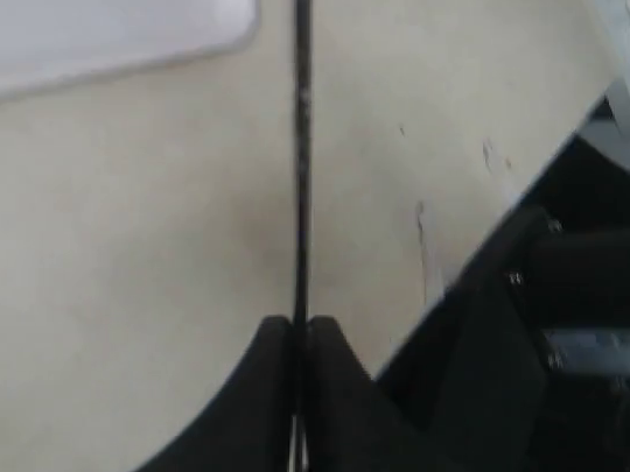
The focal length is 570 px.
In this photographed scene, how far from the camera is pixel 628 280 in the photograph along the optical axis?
0.342 m

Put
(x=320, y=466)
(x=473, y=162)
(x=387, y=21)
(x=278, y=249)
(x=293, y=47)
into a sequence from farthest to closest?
(x=473, y=162)
(x=387, y=21)
(x=293, y=47)
(x=278, y=249)
(x=320, y=466)

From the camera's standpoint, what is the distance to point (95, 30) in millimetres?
236

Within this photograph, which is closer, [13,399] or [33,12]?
[13,399]

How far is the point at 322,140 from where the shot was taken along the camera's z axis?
318 millimetres

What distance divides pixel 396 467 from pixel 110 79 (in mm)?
214

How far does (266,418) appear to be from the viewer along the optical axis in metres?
0.079

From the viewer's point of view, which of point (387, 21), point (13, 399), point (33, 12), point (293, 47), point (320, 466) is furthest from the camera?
point (387, 21)

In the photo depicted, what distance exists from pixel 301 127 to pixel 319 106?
2.1 centimetres

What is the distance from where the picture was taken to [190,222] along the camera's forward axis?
252 mm

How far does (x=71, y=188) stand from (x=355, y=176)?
164 millimetres

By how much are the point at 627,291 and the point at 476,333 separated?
0.087 m

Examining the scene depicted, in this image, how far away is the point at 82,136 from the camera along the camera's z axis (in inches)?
8.85

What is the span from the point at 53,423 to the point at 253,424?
0.515ft

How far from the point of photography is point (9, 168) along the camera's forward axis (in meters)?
0.205

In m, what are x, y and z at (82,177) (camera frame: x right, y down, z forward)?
(-0.091, -0.023, 0.222)

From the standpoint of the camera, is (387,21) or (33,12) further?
(387,21)

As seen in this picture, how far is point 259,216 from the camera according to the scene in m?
0.279

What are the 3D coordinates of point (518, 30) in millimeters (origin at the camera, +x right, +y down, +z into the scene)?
(180, -183, 512)

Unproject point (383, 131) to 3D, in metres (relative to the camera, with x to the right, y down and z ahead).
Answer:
(0.043, -0.066, 0.357)

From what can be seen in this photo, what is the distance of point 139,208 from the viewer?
0.237 meters

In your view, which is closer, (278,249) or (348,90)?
(278,249)
